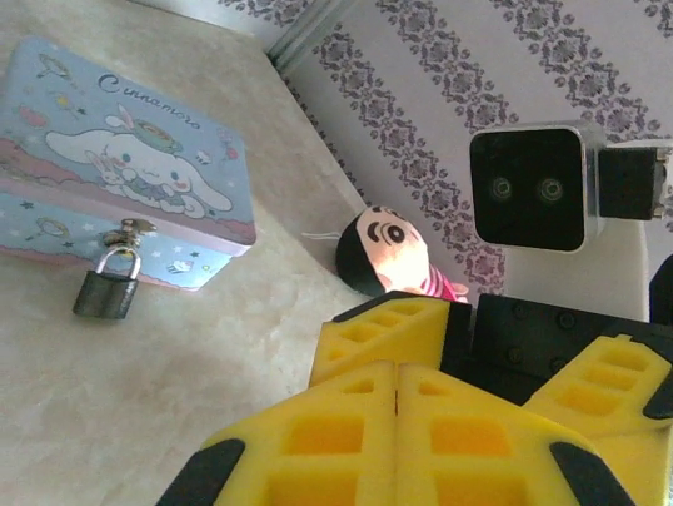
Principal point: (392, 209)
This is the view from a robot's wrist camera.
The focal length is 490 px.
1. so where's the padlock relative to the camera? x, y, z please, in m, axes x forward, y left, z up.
(0.320, 0.187, -0.054)
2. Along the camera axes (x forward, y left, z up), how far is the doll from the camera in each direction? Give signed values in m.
(0.521, 0.010, -0.045)
